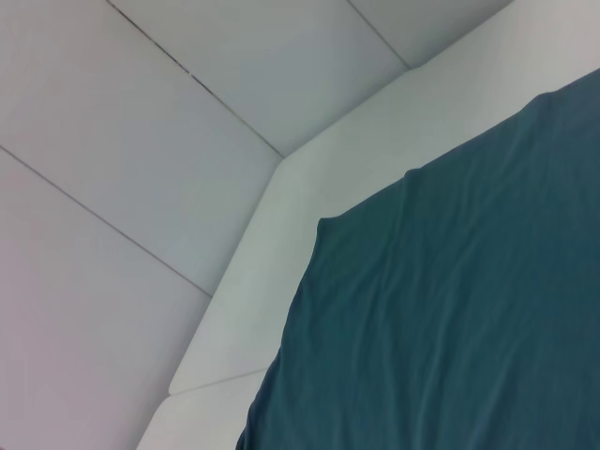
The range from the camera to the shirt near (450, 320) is 20.5 inches.
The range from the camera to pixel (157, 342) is 40.8 inches.
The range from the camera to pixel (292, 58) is 43.8 inches.
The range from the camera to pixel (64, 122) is 40.6 inches.
